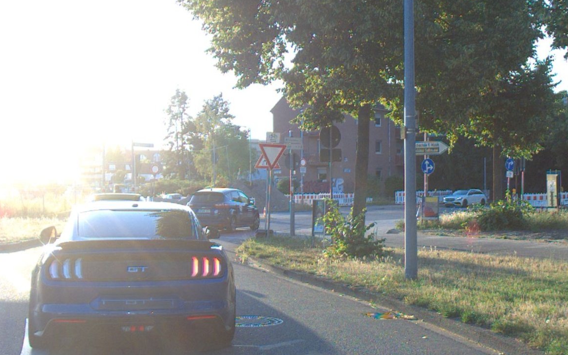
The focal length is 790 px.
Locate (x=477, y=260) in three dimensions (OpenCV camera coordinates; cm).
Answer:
(380, 155, 1537)

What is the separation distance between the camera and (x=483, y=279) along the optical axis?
40.5ft

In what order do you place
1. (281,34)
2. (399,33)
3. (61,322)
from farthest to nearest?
(281,34), (399,33), (61,322)

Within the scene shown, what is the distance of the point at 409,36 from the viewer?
1270cm

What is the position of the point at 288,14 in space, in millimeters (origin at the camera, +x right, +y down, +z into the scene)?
(89, -2872, 14711)

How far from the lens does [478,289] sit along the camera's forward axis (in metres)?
10.8

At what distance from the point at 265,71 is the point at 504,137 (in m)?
11.5

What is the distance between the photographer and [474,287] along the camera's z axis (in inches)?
434

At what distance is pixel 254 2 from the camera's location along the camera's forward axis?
1606cm

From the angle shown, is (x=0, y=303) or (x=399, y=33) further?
(x=399, y=33)

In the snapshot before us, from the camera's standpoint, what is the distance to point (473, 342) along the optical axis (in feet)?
26.1

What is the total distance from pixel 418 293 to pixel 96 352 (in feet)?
15.5

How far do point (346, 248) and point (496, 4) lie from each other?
5.79m

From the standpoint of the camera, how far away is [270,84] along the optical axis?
20180mm

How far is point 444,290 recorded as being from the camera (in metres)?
10.6

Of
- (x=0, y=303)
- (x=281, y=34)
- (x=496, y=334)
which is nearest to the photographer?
(x=496, y=334)

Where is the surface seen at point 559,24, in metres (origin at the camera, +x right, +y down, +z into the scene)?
(3.19, -1.69, 9.04)

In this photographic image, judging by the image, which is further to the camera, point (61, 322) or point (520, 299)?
point (520, 299)

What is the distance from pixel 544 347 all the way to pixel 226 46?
1046cm

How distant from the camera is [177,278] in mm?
6971

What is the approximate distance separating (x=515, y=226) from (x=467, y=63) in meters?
14.2

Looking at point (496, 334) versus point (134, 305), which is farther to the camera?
point (496, 334)

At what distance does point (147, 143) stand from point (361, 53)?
21732 mm
